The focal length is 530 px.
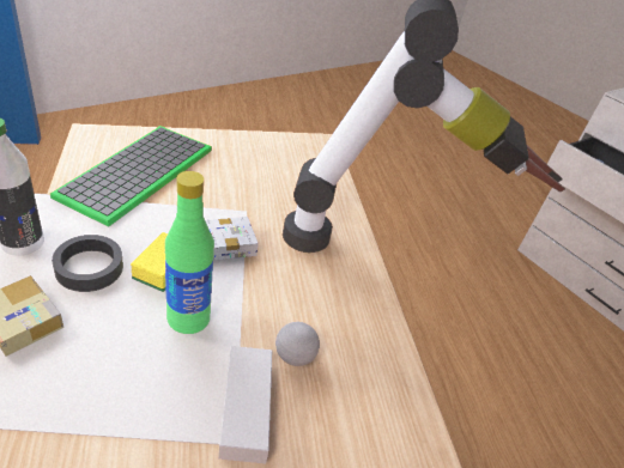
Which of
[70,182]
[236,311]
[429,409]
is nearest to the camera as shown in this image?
[429,409]

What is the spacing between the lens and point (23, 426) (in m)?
0.56

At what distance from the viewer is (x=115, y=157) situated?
961 millimetres

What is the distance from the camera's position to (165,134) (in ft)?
3.45

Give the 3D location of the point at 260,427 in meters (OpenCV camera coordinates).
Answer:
(-0.057, 0.214, 0.581)

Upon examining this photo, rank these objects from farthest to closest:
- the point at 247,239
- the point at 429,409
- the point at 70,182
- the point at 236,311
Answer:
the point at 70,182 > the point at 247,239 > the point at 236,311 > the point at 429,409

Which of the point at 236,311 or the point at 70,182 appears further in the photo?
the point at 70,182

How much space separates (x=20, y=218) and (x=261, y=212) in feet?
1.28

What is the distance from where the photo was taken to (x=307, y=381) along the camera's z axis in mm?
678

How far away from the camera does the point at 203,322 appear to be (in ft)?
2.29

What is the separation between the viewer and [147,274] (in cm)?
73.7

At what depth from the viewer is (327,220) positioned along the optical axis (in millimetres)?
886

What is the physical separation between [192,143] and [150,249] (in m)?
0.34

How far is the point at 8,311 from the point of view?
0.64m

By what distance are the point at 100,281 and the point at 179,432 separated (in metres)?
0.26

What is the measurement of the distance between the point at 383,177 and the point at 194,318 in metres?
2.18

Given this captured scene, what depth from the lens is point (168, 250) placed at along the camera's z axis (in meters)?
0.62

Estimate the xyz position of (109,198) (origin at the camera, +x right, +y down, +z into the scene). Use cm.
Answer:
(-34.1, -6.1, 86.9)

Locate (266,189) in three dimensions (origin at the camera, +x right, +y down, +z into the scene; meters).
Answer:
(-0.085, -0.082, 0.988)

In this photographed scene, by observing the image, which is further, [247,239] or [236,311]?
[247,239]

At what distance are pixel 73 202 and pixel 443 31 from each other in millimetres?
609

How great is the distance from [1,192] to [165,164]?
33.4cm

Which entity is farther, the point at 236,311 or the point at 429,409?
the point at 236,311
